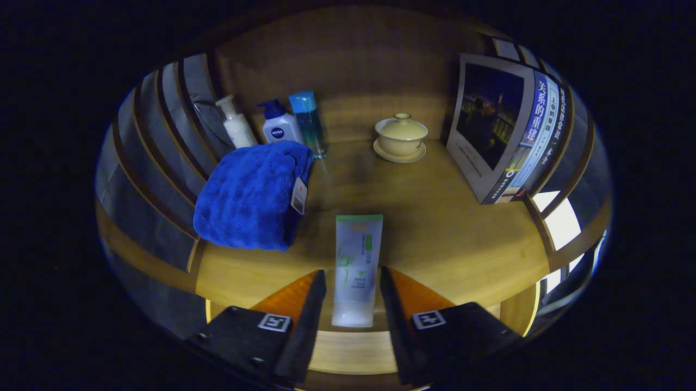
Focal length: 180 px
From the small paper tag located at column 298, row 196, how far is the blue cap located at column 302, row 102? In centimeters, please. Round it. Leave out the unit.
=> 19
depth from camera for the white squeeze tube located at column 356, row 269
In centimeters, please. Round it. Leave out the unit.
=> 18
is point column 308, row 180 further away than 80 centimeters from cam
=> nope
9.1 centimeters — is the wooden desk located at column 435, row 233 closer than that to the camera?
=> nope
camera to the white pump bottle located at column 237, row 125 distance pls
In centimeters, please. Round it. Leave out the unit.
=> 27
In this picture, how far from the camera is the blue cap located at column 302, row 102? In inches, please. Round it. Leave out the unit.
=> 10
